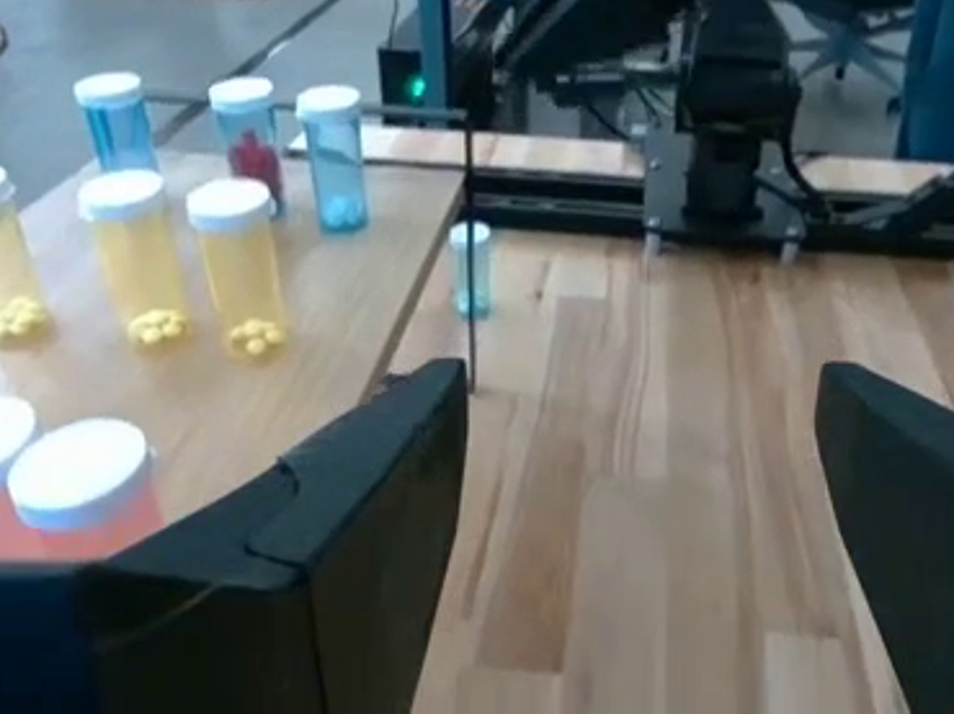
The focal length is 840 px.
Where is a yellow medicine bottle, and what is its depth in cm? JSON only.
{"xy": [122, 197], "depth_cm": 27.9}
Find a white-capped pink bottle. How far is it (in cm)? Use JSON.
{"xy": [81, 472], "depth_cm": 17.4}
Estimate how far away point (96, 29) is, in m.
3.549
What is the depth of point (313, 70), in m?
3.194
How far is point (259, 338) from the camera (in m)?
0.303
